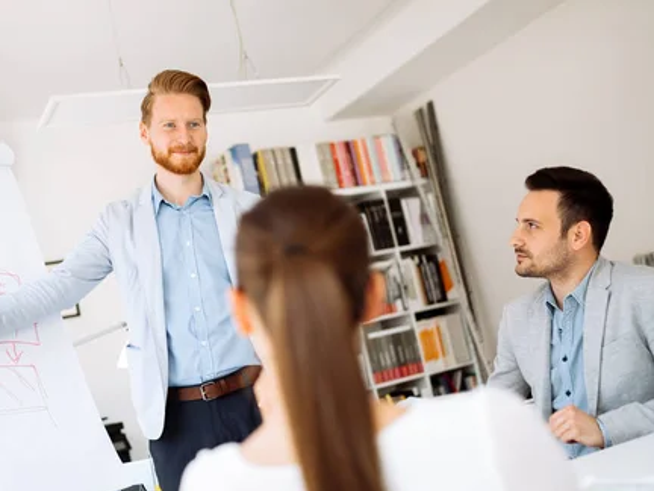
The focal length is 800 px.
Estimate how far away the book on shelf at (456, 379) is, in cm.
524.6
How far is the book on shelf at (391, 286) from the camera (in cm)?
510.5
